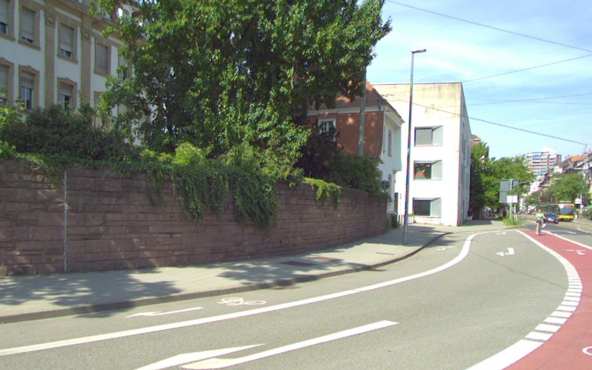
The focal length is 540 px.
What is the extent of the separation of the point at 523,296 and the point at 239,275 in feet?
18.7

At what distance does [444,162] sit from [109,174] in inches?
1925

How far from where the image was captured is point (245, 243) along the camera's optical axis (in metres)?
15.7

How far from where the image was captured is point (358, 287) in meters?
11.8

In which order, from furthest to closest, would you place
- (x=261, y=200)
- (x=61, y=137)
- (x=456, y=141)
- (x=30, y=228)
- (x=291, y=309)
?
(x=456, y=141) → (x=261, y=200) → (x=61, y=137) → (x=30, y=228) → (x=291, y=309)

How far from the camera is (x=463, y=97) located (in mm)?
56732

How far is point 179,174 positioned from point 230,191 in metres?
2.07

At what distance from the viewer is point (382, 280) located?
521 inches

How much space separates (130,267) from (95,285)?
2.44 metres

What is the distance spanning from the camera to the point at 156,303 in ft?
30.2

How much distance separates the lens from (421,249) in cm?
2384

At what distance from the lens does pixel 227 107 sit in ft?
67.9

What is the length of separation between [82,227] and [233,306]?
15.1 ft

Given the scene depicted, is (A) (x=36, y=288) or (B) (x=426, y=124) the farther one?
(B) (x=426, y=124)

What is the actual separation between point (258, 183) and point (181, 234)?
3.22m

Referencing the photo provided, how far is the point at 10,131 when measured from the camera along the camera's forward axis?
11356 millimetres

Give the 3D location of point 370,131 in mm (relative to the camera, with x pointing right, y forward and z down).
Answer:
(4612, 36165, -3199)

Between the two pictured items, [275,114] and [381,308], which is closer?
[381,308]

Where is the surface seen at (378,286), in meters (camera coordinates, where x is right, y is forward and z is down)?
(1.76, 12.19, 2.13)

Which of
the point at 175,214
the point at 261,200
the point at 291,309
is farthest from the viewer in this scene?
the point at 261,200

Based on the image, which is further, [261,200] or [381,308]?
[261,200]

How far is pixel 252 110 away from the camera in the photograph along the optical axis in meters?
21.5

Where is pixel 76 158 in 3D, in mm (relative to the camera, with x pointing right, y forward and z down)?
(-4803, 11390, -593)
